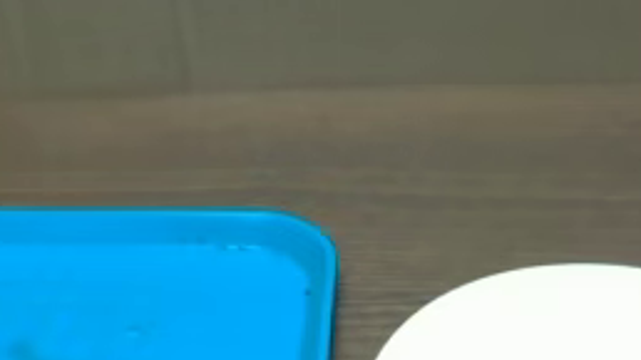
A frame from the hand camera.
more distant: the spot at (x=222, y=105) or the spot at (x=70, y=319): The spot at (x=222, y=105).
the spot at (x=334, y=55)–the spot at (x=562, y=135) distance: 18.4 cm.
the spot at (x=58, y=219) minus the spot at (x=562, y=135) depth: -8.6 cm.
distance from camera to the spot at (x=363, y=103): 61.1 cm.
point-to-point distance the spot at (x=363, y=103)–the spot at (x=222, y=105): 10.9 cm.
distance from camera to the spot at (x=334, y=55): 63.3 cm.
